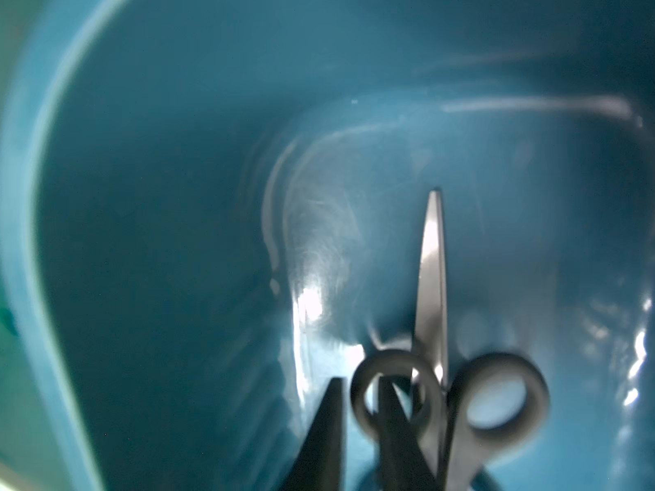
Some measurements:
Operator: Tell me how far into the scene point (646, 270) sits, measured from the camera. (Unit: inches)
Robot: 3.5
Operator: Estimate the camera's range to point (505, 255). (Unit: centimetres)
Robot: 9.4
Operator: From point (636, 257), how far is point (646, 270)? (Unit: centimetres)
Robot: 0.6
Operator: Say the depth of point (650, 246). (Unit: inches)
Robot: 3.4
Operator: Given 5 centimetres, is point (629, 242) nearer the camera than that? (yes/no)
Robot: No
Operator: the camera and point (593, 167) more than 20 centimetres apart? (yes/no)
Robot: No
